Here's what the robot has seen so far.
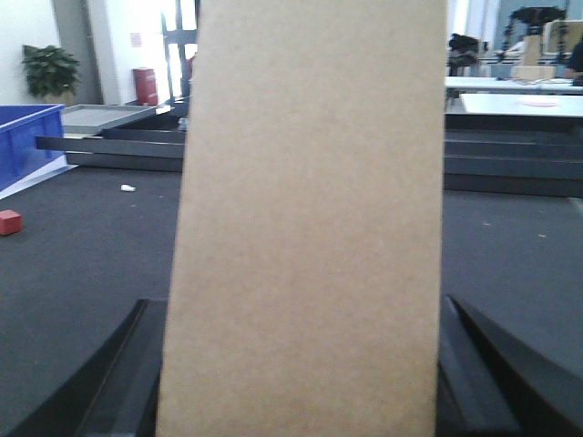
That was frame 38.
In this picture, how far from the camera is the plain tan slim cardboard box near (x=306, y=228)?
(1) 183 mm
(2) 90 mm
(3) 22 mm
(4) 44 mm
2
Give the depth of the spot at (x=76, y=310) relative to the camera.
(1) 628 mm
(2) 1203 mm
1
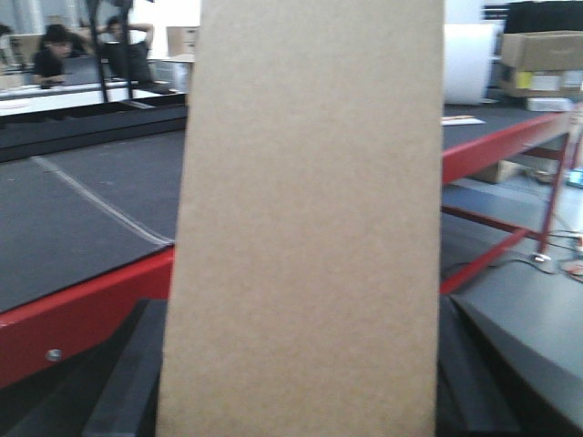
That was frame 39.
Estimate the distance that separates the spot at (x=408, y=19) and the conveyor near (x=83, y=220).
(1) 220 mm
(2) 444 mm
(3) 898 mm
3
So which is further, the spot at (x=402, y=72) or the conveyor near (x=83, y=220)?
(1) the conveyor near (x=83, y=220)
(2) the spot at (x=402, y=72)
1
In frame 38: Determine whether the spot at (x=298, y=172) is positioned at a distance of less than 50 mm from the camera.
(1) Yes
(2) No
2
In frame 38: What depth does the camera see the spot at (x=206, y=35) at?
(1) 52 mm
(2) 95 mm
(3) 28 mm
2
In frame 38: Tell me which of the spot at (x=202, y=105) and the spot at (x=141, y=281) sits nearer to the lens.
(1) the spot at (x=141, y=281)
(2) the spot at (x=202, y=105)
2
